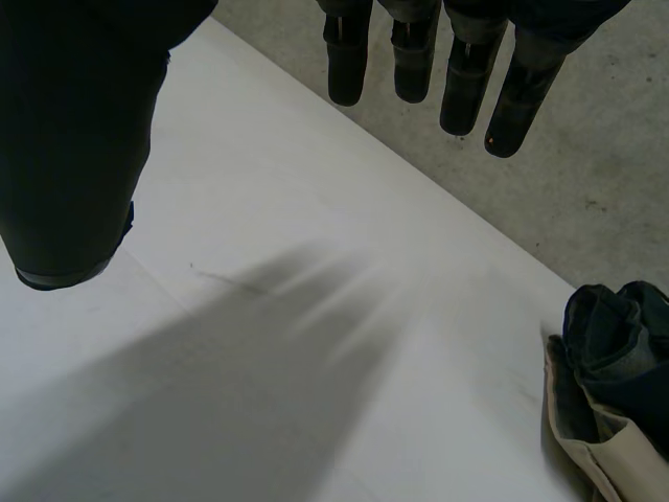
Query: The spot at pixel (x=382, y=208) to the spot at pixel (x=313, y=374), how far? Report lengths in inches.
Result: 9.9in
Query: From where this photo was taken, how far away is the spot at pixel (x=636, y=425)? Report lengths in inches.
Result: 8.5in
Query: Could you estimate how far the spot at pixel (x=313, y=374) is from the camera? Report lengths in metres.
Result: 0.196m
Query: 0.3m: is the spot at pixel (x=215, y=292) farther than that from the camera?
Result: nope
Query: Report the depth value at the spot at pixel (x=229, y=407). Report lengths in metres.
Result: 0.160m
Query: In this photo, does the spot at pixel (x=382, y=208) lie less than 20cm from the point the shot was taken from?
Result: nope
